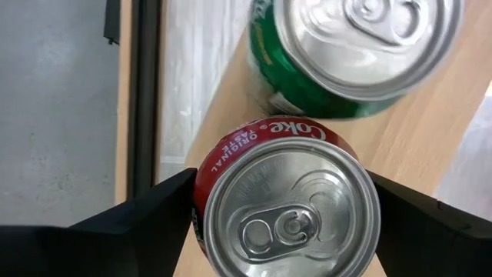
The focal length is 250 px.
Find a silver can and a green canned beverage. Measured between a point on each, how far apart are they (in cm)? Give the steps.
Silver can: pixel (293, 220), depth ≈ 7.8 cm
Green canned beverage: pixel (344, 52), depth ≈ 6.9 cm
Offset in the image plane ≈ 5.1 cm
Depth offset = 7.8 − 6.9 = 0.9 cm
Distance = √(offset in the image plane² + depth offset²) = √(5.1² + 0.9²) = 5.2 cm
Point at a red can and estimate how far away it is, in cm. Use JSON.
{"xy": [269, 129], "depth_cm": 8.4}
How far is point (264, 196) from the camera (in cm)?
7.8
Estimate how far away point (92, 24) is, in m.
1.034
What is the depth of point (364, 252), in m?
0.078
